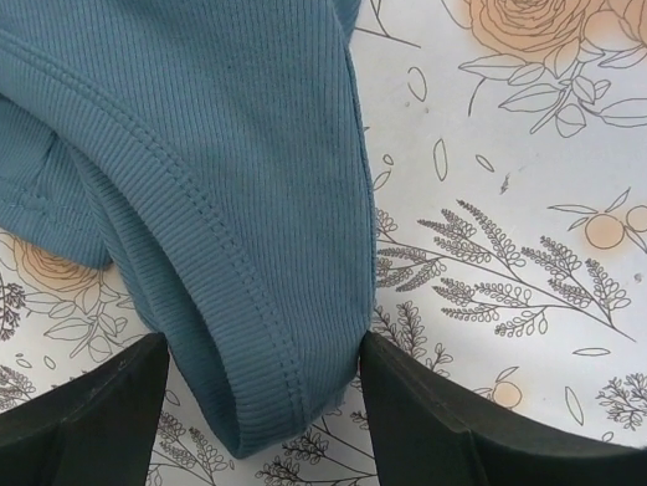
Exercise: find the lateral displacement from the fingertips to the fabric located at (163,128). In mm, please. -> left 25 mm
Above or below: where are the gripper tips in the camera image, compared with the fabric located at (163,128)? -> below
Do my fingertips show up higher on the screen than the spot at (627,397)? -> yes
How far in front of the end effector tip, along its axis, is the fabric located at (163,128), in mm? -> ~28 mm
